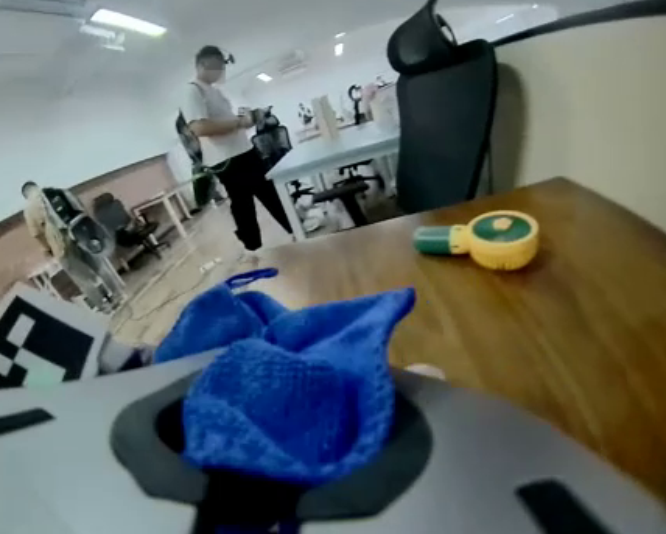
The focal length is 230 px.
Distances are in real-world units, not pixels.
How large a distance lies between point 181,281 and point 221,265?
440mm

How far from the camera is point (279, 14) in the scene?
2.165m

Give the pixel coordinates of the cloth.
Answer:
[290, 397]

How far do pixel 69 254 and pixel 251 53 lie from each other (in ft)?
12.042

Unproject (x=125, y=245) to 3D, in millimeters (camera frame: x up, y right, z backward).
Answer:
(194, -2671, -2314)

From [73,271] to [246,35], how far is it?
390.9cm

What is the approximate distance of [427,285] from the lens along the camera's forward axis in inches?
10.55

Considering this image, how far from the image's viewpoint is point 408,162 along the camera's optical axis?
78.2cm

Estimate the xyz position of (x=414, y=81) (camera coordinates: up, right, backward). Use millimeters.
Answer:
(574, 293, -620)

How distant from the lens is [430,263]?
295 mm

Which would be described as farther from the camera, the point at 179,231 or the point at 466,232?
the point at 179,231

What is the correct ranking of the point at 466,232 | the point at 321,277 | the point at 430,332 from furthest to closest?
the point at 321,277 → the point at 466,232 → the point at 430,332

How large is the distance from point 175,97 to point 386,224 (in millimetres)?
4672

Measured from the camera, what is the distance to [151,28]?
4.522 feet

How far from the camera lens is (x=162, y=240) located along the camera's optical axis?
3.031 meters

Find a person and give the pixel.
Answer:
(221, 145)

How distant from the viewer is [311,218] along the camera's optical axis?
2.491 meters

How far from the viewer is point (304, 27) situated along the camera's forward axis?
7.701ft

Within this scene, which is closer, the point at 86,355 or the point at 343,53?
the point at 86,355
